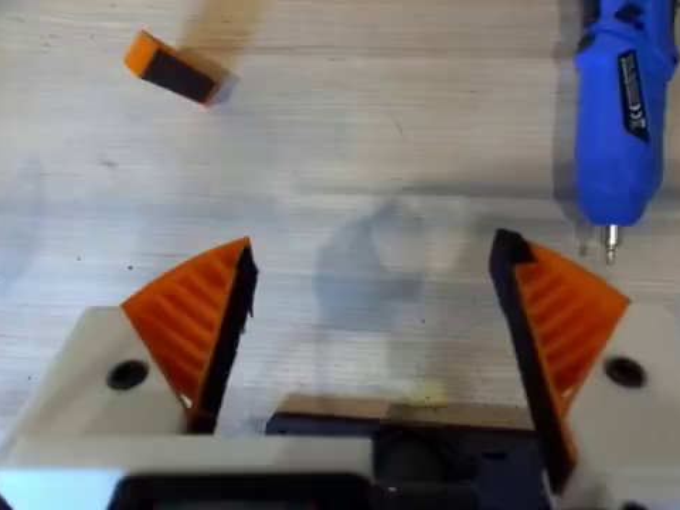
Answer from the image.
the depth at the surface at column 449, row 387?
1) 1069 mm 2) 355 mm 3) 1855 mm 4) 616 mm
2
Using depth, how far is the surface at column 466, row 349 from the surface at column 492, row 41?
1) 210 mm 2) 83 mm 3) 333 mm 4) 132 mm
1
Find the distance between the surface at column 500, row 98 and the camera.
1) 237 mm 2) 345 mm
2
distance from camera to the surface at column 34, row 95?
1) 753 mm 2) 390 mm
2
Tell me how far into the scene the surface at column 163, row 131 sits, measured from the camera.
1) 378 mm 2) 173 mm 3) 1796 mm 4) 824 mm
1
